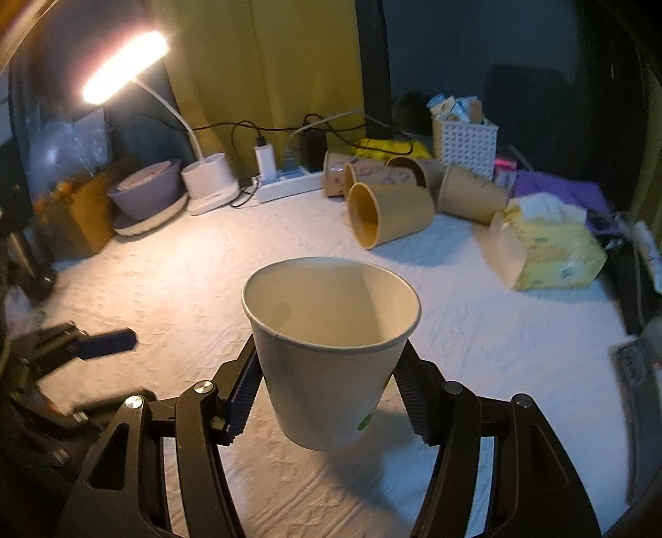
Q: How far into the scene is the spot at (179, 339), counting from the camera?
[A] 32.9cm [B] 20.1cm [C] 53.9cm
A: B
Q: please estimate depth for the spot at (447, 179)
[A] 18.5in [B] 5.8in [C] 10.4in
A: C
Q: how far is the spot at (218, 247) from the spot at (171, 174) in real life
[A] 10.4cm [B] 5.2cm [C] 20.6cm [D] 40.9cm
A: C
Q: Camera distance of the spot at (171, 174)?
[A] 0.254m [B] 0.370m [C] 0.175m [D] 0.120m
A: B
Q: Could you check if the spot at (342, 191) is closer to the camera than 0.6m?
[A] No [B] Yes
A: B
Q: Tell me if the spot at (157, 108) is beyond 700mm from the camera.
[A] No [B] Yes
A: A
